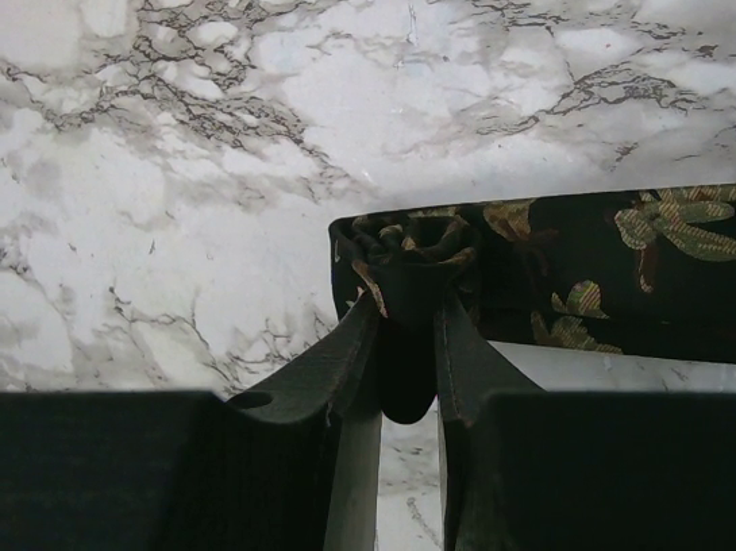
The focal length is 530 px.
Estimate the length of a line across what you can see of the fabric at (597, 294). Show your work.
Actual span ≈ 4.9 cm
Edge pixels: (597, 193), (597, 350)
Span in the image = 350 − 193 = 157 px
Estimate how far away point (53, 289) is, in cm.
27.2
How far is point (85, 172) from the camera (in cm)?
25.5
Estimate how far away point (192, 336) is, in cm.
23.8
